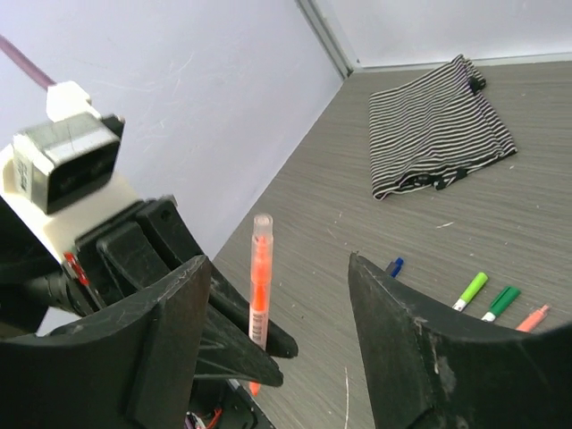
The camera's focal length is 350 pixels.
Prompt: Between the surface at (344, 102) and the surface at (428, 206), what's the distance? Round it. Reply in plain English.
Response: Roughly 40 cm.

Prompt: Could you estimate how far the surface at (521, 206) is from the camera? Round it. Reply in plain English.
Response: Approximately 46 cm.

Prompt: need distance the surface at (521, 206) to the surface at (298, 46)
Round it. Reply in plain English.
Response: Just about 62 cm.

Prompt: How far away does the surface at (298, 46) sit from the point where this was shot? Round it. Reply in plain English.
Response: Close to 84 cm.

